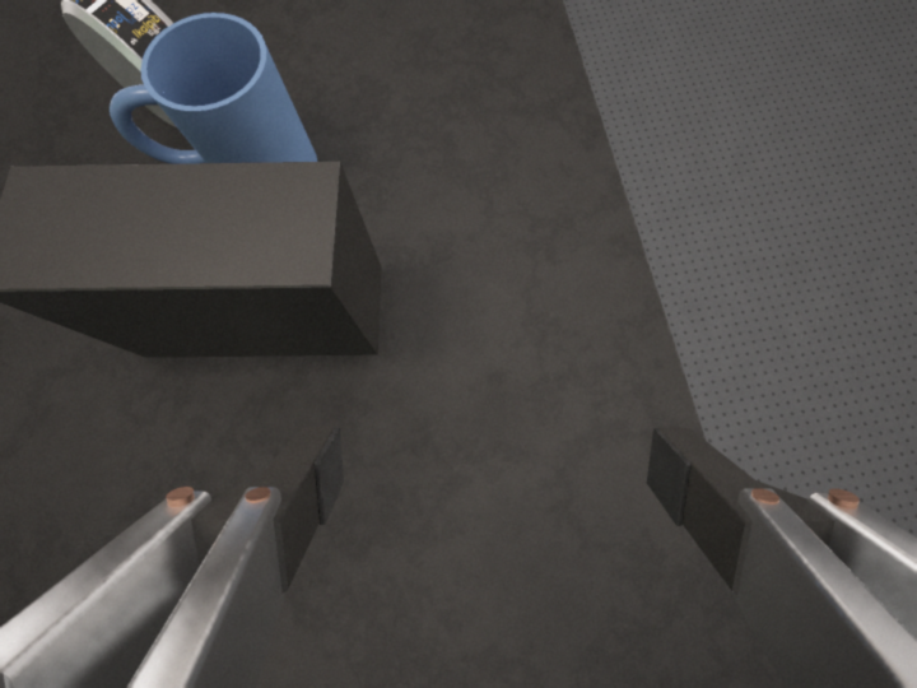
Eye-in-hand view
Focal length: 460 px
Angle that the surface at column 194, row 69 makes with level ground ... 90 deg
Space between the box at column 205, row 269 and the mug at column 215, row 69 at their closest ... 45 mm
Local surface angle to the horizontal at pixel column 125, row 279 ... 0 deg
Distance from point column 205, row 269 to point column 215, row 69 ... 169 mm
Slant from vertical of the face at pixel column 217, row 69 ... 0 deg
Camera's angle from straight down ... 16 deg
